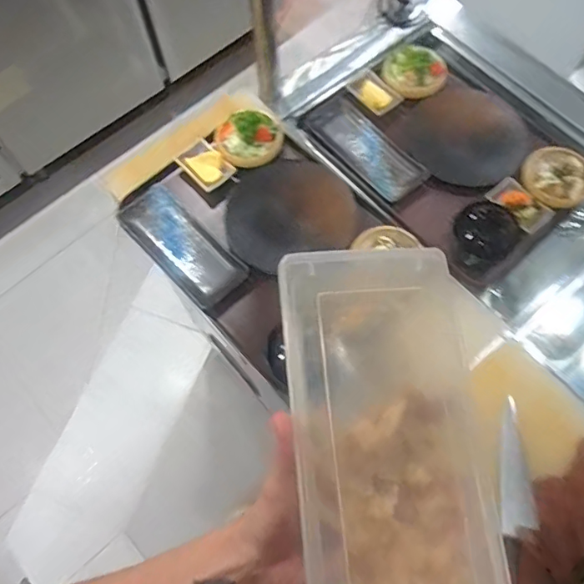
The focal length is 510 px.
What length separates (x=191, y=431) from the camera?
1.50 metres

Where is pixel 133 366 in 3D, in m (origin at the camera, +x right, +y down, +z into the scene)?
(-0.481, 0.227, 1.544)

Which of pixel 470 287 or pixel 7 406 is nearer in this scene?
pixel 470 287

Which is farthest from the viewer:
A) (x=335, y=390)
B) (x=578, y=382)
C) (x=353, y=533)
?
(x=578, y=382)

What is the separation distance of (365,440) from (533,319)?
536 millimetres

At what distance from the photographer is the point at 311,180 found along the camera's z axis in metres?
0.80

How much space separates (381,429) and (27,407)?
1637 millimetres

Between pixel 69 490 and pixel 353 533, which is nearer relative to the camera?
pixel 353 533

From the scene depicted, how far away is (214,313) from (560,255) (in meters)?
0.55

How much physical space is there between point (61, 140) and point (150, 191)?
106.5 cm

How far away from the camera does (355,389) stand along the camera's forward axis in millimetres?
386

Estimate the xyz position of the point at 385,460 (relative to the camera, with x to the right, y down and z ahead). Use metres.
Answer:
(0.063, 0.115, 0.345)

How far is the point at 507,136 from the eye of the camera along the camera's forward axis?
82.3 centimetres

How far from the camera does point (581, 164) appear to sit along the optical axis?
0.78 metres

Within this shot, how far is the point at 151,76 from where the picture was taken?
1.71 metres

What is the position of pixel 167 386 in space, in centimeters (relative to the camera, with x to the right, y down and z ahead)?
(-38.6, 29.3, 157.2)

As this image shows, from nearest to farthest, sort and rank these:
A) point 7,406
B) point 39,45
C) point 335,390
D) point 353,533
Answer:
1. point 353,533
2. point 335,390
3. point 39,45
4. point 7,406

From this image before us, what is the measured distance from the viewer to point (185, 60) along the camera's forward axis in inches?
68.31

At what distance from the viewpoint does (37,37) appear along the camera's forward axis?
1.41 meters

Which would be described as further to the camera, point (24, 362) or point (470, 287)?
point (24, 362)

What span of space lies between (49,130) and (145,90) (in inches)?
13.47

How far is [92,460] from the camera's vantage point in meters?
1.48

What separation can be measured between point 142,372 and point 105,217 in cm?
52.2
